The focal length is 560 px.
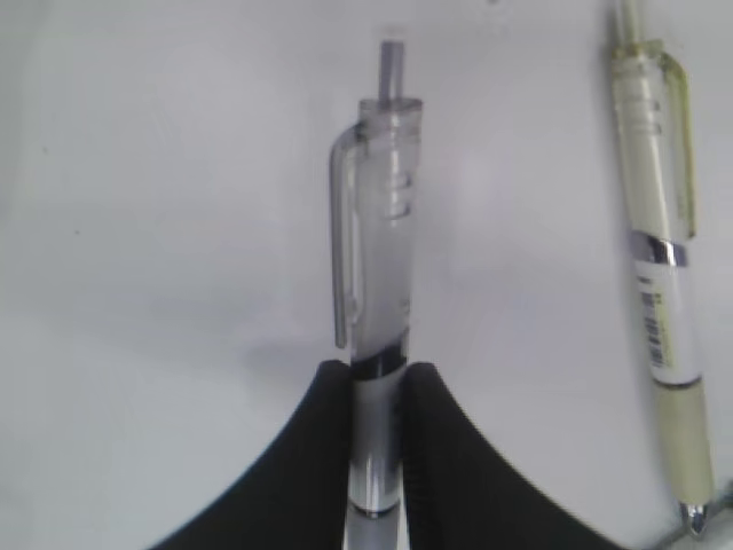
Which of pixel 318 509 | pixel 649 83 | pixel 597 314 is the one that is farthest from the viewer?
pixel 597 314

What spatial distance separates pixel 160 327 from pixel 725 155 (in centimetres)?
14.8

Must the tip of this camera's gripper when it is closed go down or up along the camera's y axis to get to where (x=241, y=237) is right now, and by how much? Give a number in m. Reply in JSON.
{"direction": "up", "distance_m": 0.036}

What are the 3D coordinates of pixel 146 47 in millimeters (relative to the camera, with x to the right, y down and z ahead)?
(-51, -48, 131)

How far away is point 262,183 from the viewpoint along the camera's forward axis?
14.0cm

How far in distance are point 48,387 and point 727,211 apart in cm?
18.5

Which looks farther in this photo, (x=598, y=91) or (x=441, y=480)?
(x=598, y=91)

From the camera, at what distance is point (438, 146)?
13.6 cm

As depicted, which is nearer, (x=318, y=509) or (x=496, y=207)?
(x=318, y=509)

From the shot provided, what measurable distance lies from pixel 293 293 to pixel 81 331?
0.195 feet

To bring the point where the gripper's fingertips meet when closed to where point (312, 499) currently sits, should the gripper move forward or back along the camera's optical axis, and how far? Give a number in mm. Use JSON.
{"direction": "back", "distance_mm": 49}

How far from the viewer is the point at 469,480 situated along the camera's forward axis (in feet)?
0.249

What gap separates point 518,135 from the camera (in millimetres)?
135

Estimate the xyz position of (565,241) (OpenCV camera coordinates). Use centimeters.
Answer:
(5.0, -0.4, 14.2)

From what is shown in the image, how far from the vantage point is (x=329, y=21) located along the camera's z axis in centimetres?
12.8

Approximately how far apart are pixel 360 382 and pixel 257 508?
0.043 metres

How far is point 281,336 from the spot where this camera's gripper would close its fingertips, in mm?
43

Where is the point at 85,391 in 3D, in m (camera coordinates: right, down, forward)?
(-0.079, 0.038, 0.160)

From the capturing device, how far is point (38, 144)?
139 mm

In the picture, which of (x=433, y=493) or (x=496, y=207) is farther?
(x=496, y=207)

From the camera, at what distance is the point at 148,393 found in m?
0.160

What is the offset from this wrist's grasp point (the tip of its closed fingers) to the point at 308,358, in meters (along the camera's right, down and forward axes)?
(-0.018, -0.004, 0.035)

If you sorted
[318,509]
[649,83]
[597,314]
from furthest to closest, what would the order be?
[597,314] > [649,83] > [318,509]

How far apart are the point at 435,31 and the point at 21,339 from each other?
135 millimetres

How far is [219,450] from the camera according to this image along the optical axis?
165 millimetres

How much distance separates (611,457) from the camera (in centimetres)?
16.2

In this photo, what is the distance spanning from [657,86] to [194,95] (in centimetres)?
10.5
